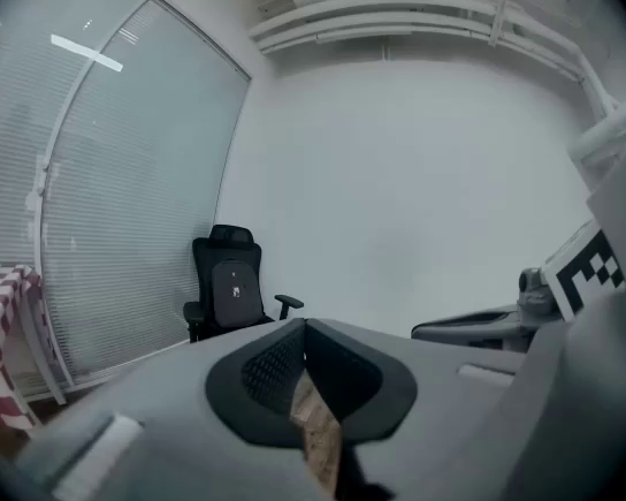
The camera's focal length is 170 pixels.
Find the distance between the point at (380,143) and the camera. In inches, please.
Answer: Approximately 41.7 inches.
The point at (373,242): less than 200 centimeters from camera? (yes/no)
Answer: Yes.
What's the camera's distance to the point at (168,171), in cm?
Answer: Approximately 78.8 centimeters.
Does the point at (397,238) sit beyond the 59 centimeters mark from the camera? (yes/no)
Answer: Yes.
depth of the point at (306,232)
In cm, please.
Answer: Approximately 124.2 centimeters.
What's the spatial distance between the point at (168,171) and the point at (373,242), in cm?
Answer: Approximately 136.4 centimeters.
